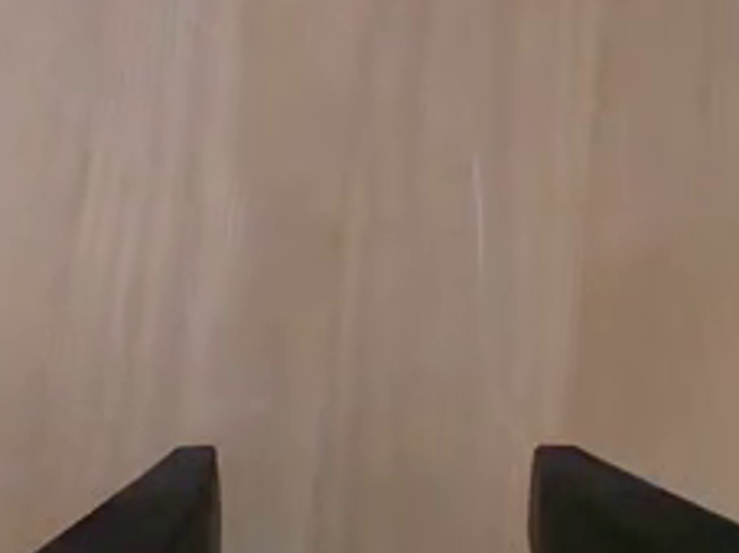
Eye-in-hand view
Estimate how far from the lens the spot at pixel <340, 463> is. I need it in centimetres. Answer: 18.4
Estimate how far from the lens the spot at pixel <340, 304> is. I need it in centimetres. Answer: 18.8
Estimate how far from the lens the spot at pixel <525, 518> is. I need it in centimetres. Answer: 19.4
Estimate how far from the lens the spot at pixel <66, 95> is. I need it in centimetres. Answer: 17.8
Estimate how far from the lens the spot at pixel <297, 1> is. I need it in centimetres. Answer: 19.4
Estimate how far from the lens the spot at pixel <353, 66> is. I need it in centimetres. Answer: 19.5
